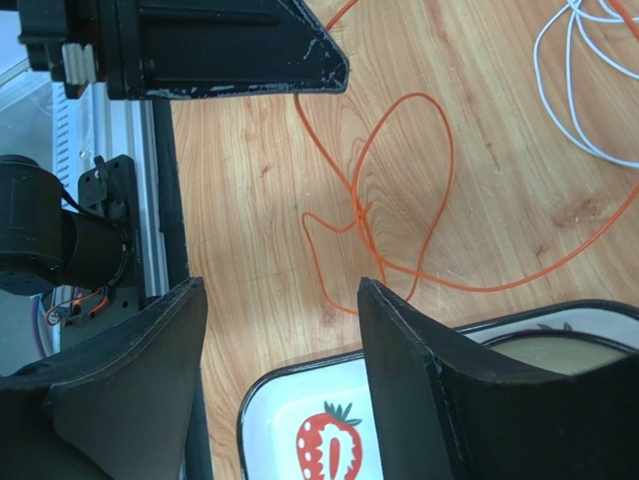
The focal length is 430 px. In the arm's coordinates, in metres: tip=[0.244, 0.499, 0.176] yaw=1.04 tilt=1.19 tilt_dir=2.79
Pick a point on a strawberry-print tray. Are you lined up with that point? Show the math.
Strawberry-print tray: pixel (307, 430)
Going straight down, the gripper lands at: (381, 321)
Gap right in the picture: about -0.054 m
Gap up in the picture: about -0.071 m
Picture right, in the arm's axes = (cos(yaw), sin(yaw)) = (cos(1.04), sin(1.04)) = (0.506, 0.862)
Picture up, in the arm's axes = (-sin(yaw), cos(yaw)) = (-0.862, 0.506)
Move = gap right * picture right + gap up * picture up = -0.054 * (0.506, 0.862) + (-0.071) * (-0.862, 0.506) = (0.034, -0.082) m
Goal = tip + move = (0.244, 0.499) + (0.034, -0.082) = (0.278, 0.417) m
Length of the move = sqrt(0.034^2 + (-0.082)^2) = 0.089 m
Lined up (within 0.02 m)? 0.089 >= 0.02, so no
